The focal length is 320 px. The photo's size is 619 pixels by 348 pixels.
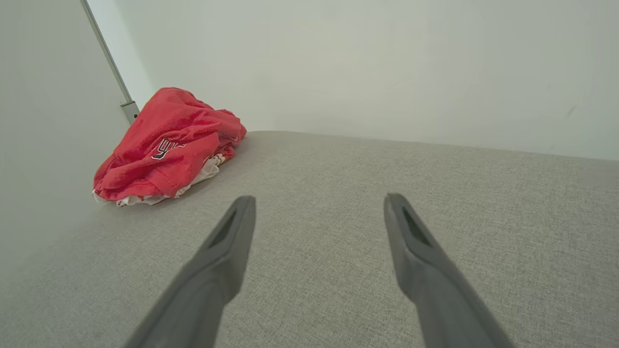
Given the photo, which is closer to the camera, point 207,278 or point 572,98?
point 207,278

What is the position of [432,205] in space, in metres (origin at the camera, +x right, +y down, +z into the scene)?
(0.111, 0.029, 0.282)

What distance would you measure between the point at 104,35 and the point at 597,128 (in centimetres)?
120.4

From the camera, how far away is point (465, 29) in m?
0.479

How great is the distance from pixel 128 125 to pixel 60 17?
321mm

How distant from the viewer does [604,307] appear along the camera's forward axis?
164 millimetres

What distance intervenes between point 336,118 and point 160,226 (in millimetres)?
438

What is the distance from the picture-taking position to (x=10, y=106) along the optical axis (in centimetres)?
85.5

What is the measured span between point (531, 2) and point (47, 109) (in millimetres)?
1124

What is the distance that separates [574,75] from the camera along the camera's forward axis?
1.372 ft

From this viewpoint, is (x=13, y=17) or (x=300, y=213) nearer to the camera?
(x=300, y=213)

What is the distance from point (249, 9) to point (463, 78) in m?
0.474

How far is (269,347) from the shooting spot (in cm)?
20.5

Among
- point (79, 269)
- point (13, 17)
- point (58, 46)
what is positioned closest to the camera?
point (79, 269)

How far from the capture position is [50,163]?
933mm

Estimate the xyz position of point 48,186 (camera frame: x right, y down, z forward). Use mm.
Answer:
(-736, 36, 935)

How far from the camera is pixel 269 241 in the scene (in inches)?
11.58

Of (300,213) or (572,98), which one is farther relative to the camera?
(572,98)

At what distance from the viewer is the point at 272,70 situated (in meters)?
0.757

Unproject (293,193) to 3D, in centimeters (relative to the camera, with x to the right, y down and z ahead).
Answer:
(-1.8, 2.2, 35.9)

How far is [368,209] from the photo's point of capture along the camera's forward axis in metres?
0.298

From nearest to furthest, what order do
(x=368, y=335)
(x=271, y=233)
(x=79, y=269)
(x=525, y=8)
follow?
(x=368, y=335) → (x=271, y=233) → (x=79, y=269) → (x=525, y=8)

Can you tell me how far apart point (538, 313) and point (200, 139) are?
0.415 m
